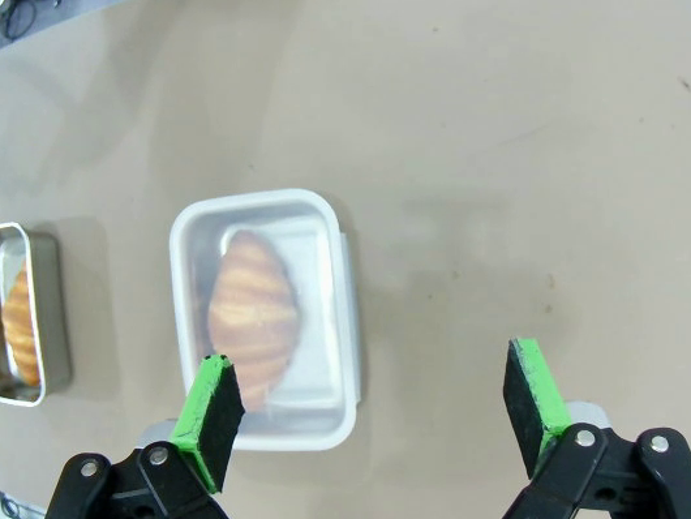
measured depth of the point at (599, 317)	35.1 centimeters
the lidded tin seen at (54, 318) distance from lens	41.6 centimeters
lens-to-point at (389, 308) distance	38.0 centimeters
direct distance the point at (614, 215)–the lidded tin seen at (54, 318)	53.2 centimeters
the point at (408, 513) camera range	38.2 centimeters
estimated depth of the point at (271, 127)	39.3 centimeters
